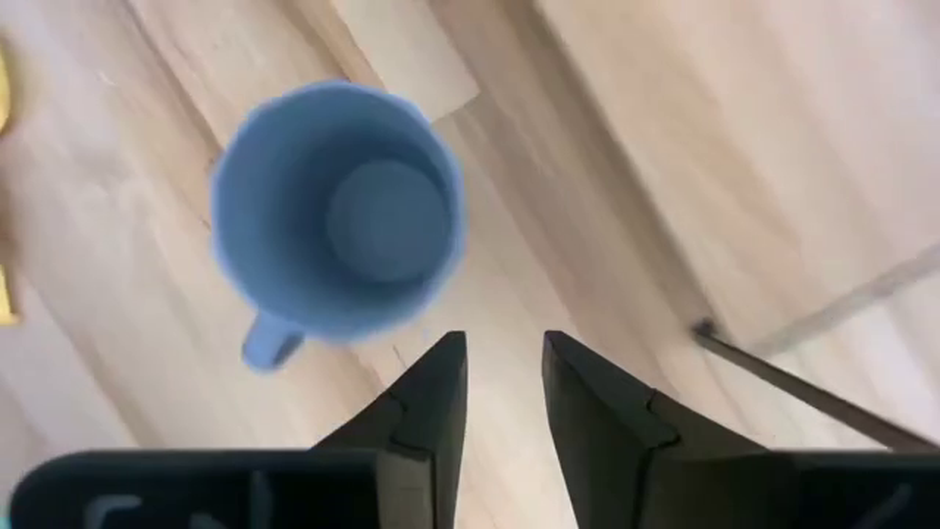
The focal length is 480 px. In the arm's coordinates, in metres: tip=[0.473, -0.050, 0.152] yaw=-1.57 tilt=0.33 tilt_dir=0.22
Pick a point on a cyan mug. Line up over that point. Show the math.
Cyan mug: pixel (338, 182)
Where the gripper would land: (507, 291)
Gap right in the image ≈ -0.092 m
Gap up in the image ≈ 0.058 m
Image right, in the arm's axes = (cos(yaw), sin(yaw)) = (cos(-1.57), sin(-1.57)) = (0.001, -1.000)
Image up, in the arm's axes = (-sin(yaw), cos(yaw)) = (1.000, 0.001)
Move = gap right × image right + gap up × image up = -0.092 × (0.001, -1.000) + 0.058 × (1.000, 0.001) = (0.058, 0.092) m
Target = tip + move = (0.473, -0.050) + (0.058, 0.092) = (0.531, 0.042) m
Distance to move = √(0.058² + 0.092²) = 0.109 m
Already lined up (within 0.02 m)? 0.109 ≥ 0.02, so no
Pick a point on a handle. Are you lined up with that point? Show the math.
Handle: pixel (272, 340)
Where the gripper would land: (507, 291)
Gap right in the image ≈ -0.093 m
Gap up in the image ≈ -0.013 m
Image right, in the arm's axes = (cos(yaw), sin(yaw)) = (cos(-1.57), sin(-1.57)) = (0.001, -1.000)
Image up, in the arm's axes = (-sin(yaw), cos(yaw)) = (1.000, 0.001)
Move = gap right × image right + gap up × image up = -0.093 × (0.001, -1.000) + (-0.013) × (1.000, 0.001) = (-0.013, 0.093) m
Target = tip + move = (0.473, -0.050) + (-0.013, 0.093) = (0.460, 0.043) m
Distance to move = √((-0.013)² + 0.093²) = 0.094 m
Lined up (within 0.02 m)? 0.094 ≥ 0.02, so no
